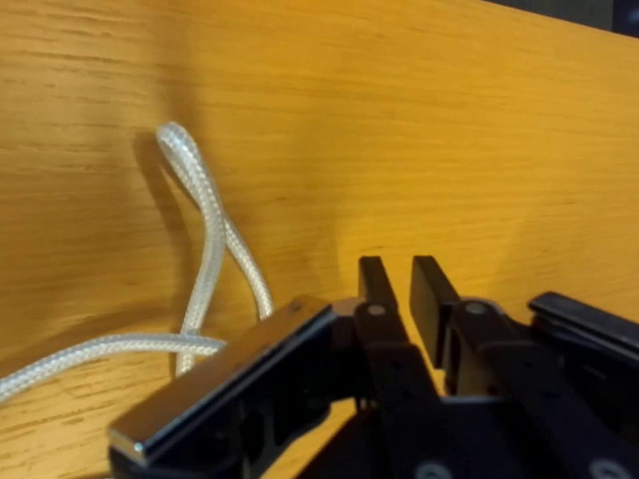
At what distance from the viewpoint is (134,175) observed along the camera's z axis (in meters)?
0.160

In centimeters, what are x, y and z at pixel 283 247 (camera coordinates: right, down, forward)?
(-1.4, 0.3, 19.1)

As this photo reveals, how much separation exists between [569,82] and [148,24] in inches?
9.20

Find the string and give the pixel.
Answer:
(126,342)

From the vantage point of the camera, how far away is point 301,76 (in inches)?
7.46

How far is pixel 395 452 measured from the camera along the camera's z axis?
0.237 feet

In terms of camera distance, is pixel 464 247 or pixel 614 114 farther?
pixel 614 114

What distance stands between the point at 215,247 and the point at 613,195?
268mm

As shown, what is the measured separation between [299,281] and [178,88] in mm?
84

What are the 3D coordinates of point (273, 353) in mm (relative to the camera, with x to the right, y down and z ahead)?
(-10, 25, 105)

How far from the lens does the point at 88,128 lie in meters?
0.152

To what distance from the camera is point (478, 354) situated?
10.4 cm

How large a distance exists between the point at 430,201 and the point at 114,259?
14.1 cm

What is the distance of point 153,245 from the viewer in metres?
0.165

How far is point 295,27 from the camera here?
0.612 ft

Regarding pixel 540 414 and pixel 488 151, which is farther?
pixel 488 151

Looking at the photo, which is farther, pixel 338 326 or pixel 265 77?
pixel 265 77

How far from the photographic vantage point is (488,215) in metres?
0.253
